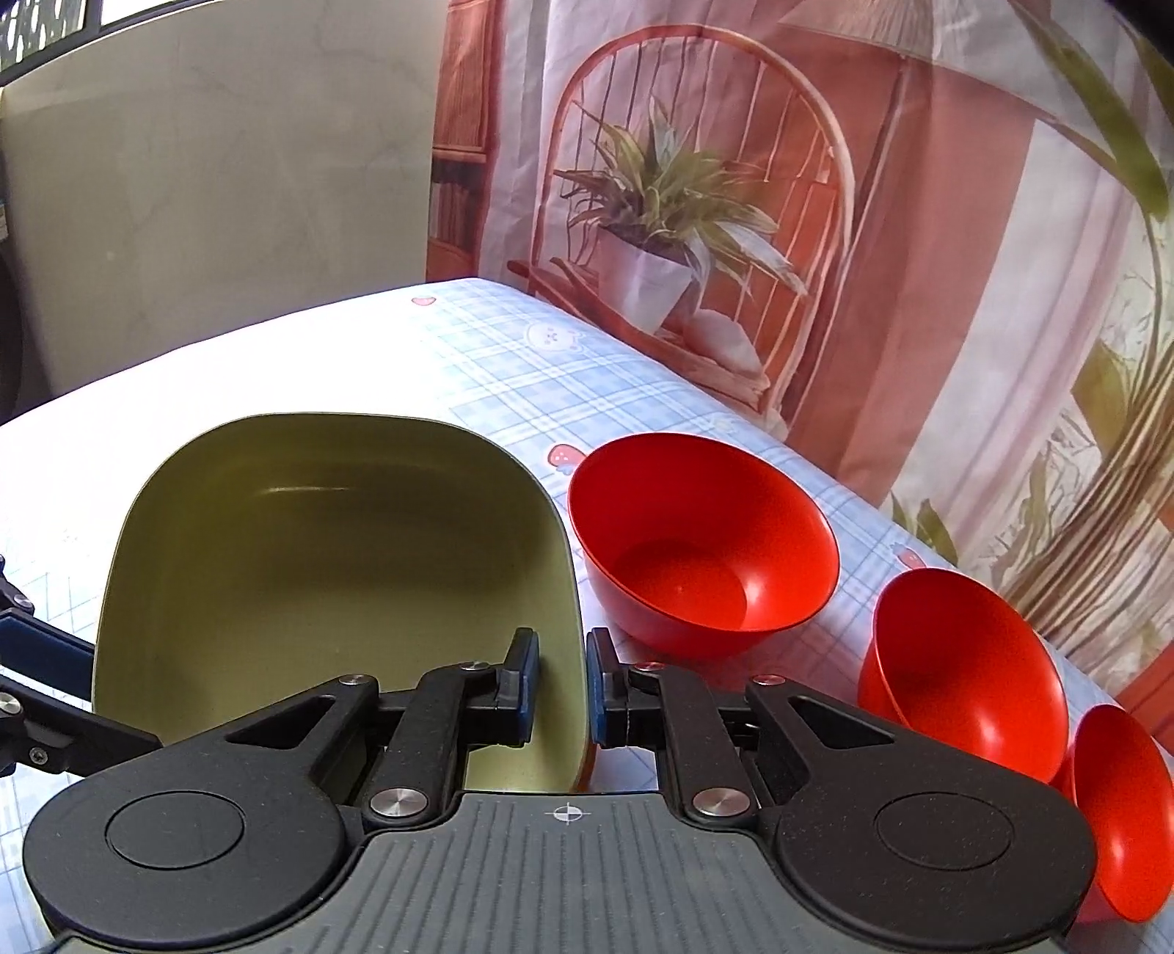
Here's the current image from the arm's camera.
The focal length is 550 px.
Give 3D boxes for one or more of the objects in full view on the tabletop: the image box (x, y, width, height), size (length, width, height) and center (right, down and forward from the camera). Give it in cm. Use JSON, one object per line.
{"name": "red bowl", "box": [568, 433, 271, 226], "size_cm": [11.9, 11.4, 5.1], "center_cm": [4.7, 3.7, 24.6]}

